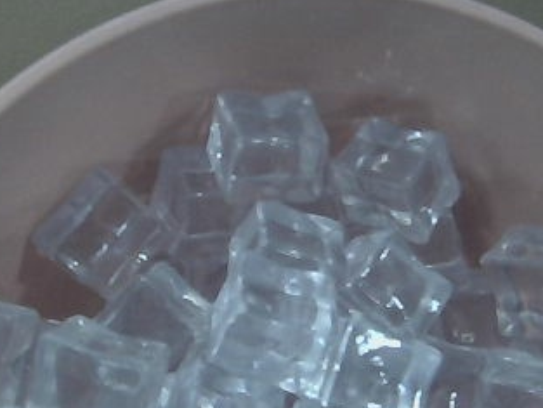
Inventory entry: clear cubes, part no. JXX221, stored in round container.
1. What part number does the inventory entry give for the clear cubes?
Part no. JXX221
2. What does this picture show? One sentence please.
It shows a close view of transparent cubes that look like ice, heaped in a round, pale pinkish container.
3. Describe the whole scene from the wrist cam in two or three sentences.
A pile of clear, ice-like cubes sits in a pale pinkish round container with a curved rim. The cubes are stacked loosely on each other, with bright glints on some of their faces. A plain grey-green surface shows beyond the rim at the top corners.
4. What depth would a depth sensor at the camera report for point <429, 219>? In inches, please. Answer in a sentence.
The distance between the camera and point <429, 219> comes out to 8.0 in.
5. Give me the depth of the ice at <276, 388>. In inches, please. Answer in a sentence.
The ice at <276, 388> has a depth from the camera of 7.0 in.
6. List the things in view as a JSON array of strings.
["clear ice-like cubes", "pale pinkish round container", "grey-green background surface"]
